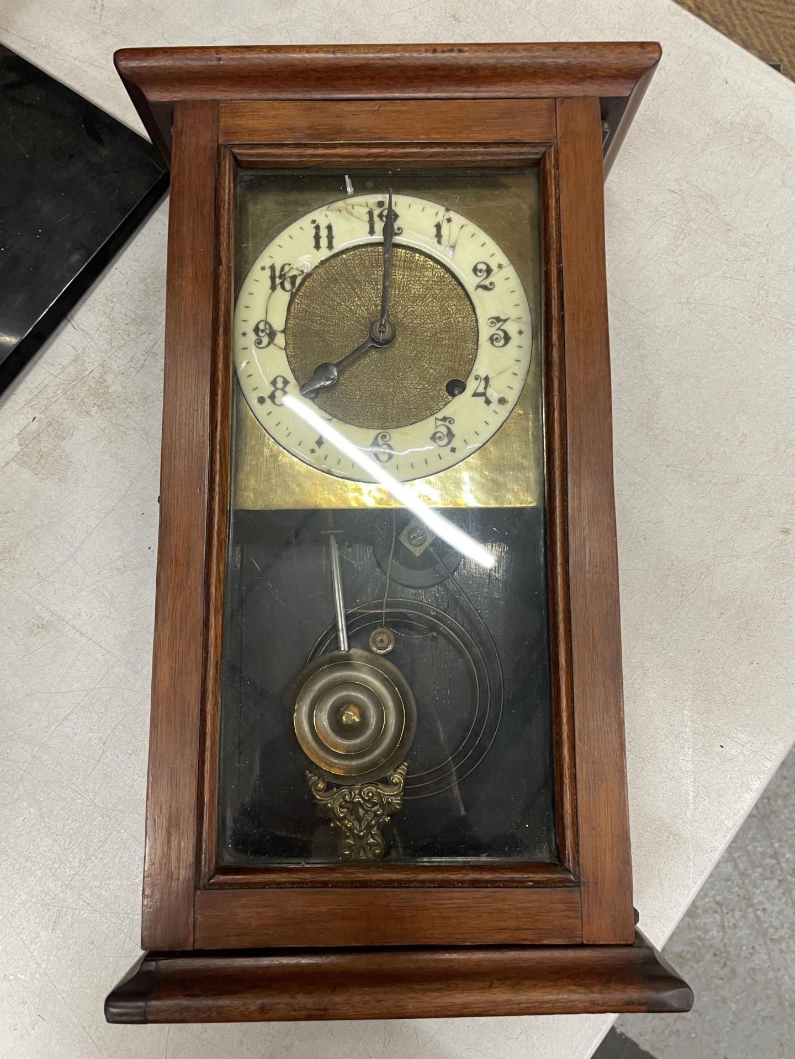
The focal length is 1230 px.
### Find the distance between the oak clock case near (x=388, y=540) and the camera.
55.5 cm.

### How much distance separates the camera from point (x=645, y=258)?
66.5 cm.

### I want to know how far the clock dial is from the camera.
56.6 cm.

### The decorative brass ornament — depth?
52.9 cm.

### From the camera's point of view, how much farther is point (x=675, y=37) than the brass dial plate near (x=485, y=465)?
12.6 cm.

